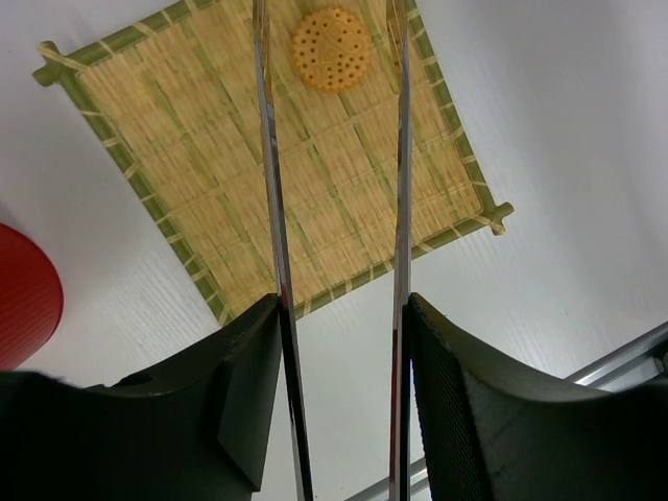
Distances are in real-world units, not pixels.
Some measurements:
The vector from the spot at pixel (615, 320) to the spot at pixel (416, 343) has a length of 0.309 meters.
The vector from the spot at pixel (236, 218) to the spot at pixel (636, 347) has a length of 0.359 meters.
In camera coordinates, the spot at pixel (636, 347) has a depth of 0.357 meters.
